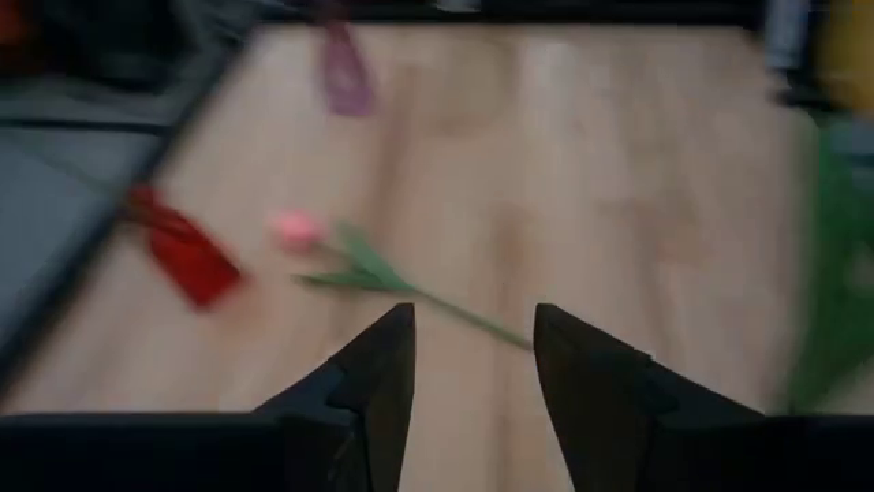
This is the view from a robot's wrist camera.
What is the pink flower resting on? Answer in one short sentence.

The pink flower is on a light wooden surface.

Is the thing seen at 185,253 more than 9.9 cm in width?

no

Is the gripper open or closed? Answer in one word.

Open

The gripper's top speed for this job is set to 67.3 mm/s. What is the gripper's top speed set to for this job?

67.3 mm/s

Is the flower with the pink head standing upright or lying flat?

lying flat

